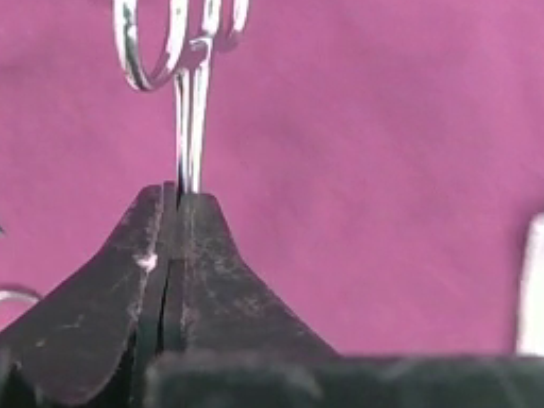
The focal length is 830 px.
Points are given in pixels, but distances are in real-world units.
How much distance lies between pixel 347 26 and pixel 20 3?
80mm

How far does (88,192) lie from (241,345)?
5.39 inches

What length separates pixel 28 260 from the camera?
214 mm

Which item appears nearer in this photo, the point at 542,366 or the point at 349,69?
the point at 542,366

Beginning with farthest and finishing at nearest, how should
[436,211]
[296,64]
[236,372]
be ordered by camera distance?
[436,211] > [296,64] > [236,372]

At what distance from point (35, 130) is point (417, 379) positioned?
18.0 cm

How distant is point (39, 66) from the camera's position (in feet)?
0.640

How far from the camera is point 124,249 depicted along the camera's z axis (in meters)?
0.111

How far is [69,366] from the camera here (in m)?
0.073

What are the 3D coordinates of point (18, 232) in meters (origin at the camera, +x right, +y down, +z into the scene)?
(-0.065, 0.007, 0.211)

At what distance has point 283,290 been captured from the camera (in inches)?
9.06

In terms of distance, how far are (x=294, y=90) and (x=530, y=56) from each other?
6.2cm

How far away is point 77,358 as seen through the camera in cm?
7.6

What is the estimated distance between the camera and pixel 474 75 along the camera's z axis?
21.5cm

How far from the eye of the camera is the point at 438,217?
0.229 meters

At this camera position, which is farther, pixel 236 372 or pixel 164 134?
pixel 164 134

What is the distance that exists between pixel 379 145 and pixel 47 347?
150mm

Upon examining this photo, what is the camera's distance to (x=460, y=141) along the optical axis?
0.222 meters

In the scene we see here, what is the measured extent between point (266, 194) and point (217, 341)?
13.7 cm

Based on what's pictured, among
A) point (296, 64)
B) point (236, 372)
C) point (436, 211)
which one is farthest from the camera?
point (436, 211)

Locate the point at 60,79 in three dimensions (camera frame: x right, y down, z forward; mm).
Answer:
(-51, -30, 197)

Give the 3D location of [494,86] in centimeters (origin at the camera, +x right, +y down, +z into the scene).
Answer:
(5.7, -3.1, 21.7)
